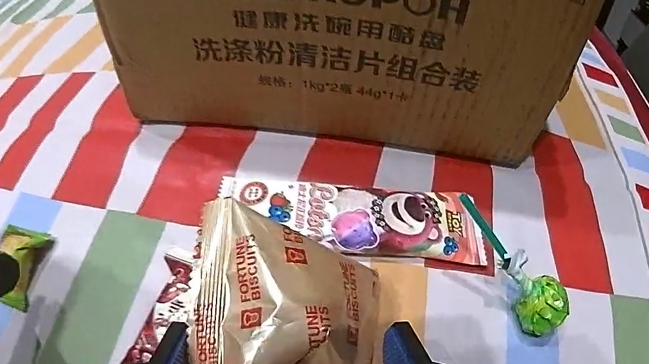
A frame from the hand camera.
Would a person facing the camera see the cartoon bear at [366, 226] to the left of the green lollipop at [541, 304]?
no
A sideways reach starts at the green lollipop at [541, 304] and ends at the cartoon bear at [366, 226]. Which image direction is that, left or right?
left
